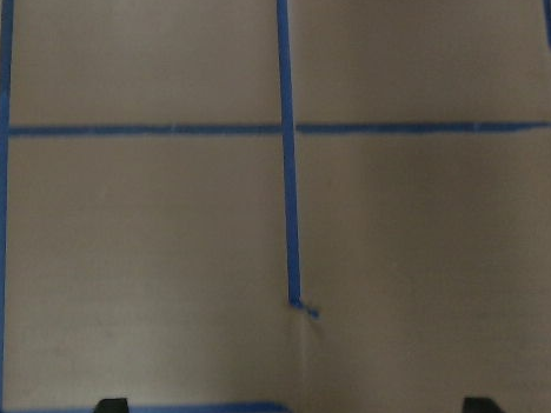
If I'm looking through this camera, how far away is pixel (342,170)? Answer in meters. 0.475 m
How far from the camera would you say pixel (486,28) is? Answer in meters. 0.506 m
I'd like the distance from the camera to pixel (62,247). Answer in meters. 0.445 m
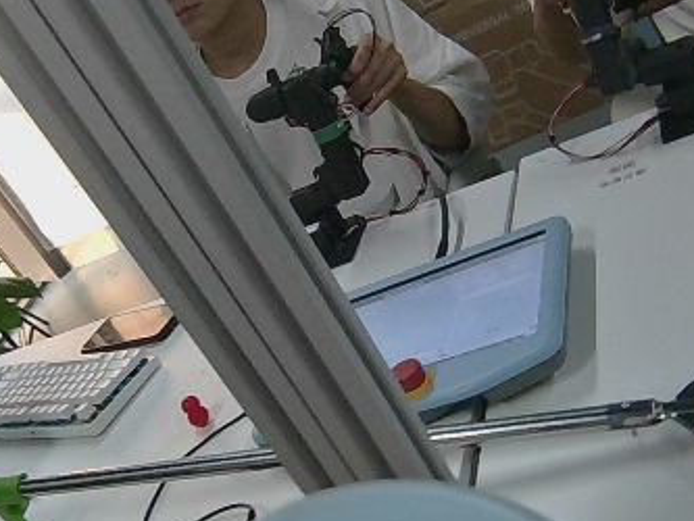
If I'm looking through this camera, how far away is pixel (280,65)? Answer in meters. 1.459 m
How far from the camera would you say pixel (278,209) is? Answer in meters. 0.388 m
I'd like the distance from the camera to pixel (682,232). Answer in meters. 0.860 m
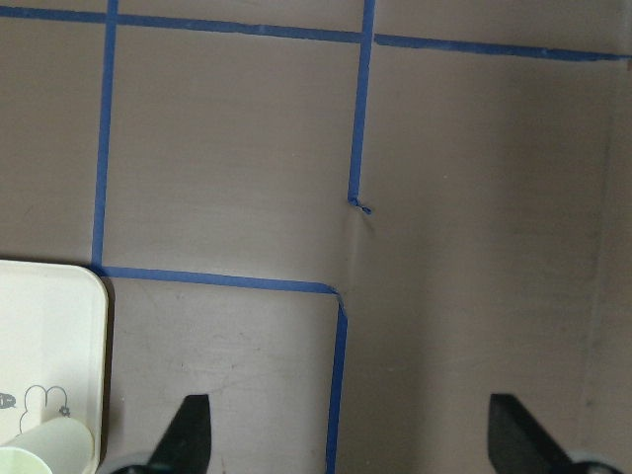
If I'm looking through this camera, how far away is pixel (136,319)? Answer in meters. 0.446 m
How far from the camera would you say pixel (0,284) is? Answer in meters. 0.444 m
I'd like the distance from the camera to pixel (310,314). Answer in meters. 0.444 m
